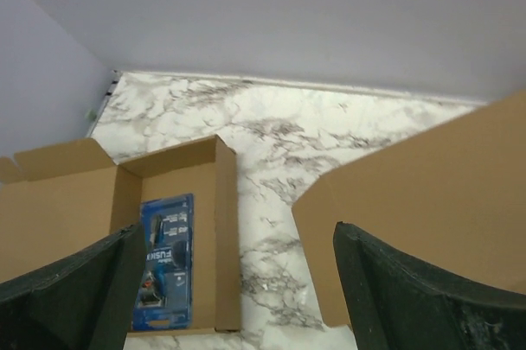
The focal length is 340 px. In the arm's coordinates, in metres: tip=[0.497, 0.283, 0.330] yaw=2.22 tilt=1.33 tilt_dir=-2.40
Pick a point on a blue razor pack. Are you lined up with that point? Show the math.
Blue razor pack: at (163, 302)
Where the gripper would land if it went straight down: (326, 298)
Offset right in the picture ≈ -0.240 m
Offset up in the picture ≈ 0.016 m
Picture right, in the arm's axes = (cos(yaw), sin(yaw)) = (cos(2.22), sin(2.22)) = (-0.605, 0.797)
Picture up, in the arm's axes = (-sin(yaw), cos(yaw)) = (-0.797, -0.605)
Move = offset right × picture right + offset up × picture up = -0.240 × (-0.605, 0.797) + 0.016 × (-0.797, -0.605) = (0.132, -0.201) m
Target = tip + move = (0.497, 0.283) + (0.132, -0.201) = (0.629, 0.082) m
Length of the move = √(0.132² + (-0.201)²) = 0.240 m
Lined up (within 0.02 m)? 0.240 ≥ 0.02, so no
